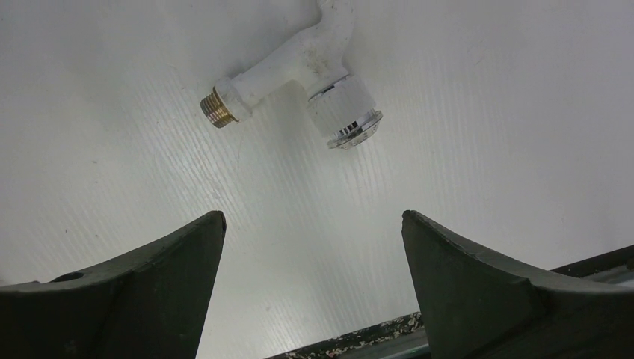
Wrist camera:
The forward distance from the fingertips along the tool axis to the brass threaded stub is 0.07m.
To bring the tool in line with the brass threaded stub, nudge it left.
In the pointing direction, the distance still to close between the jaws and the white spout is 0.08m.
